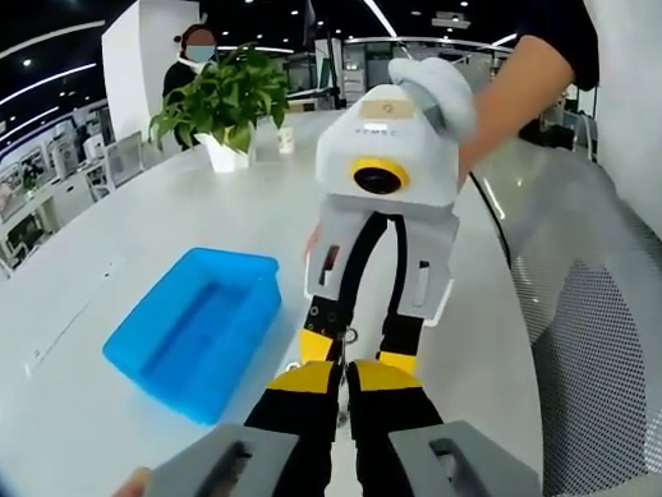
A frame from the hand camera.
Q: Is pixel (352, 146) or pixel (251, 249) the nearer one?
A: Pixel (352, 146)
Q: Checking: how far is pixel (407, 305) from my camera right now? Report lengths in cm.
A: Approx. 14.4 centimeters
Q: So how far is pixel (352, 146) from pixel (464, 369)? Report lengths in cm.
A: Approx. 19.6 centimeters
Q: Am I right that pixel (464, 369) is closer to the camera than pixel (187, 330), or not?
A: Yes
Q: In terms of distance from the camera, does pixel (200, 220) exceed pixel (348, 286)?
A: Yes
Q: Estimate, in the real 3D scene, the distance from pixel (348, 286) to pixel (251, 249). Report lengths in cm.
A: Approx. 23.8 centimeters
